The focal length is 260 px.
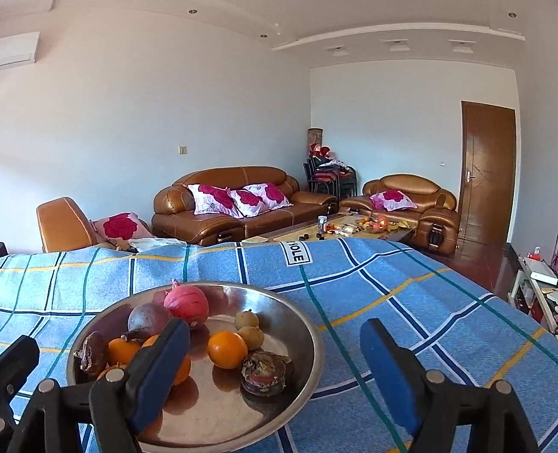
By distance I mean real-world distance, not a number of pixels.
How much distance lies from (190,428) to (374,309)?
8.76 inches

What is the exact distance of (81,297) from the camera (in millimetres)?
286

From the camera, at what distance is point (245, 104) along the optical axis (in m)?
3.320

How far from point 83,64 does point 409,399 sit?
9.843ft

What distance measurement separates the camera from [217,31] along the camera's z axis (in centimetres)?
272.6

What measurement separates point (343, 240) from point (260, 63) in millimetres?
3893

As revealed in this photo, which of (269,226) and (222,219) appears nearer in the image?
(222,219)

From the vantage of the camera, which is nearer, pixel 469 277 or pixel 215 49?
pixel 469 277

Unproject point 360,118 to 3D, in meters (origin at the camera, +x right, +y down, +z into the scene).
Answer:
(1.335, -1.798, 3.938)

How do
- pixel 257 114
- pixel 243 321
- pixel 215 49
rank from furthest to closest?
pixel 257 114 → pixel 215 49 → pixel 243 321

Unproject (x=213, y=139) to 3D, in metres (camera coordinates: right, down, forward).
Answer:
(-0.792, -1.076, 3.030)

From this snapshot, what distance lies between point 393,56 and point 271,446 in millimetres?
4662

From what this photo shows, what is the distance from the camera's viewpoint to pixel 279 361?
197 millimetres

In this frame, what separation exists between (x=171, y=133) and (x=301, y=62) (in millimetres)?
2837

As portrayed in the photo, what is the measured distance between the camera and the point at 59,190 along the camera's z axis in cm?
176.7

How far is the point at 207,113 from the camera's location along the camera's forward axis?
114.54 inches

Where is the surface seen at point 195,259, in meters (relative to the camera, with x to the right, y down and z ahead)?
(-0.114, 0.044, 0.347)

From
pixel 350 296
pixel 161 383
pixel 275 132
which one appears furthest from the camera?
pixel 275 132

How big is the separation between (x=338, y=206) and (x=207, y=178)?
5.663 feet

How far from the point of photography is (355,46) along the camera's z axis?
318.9 centimetres

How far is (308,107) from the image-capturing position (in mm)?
4362

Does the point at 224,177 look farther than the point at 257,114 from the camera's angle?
No

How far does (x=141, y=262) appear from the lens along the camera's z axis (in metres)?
0.329
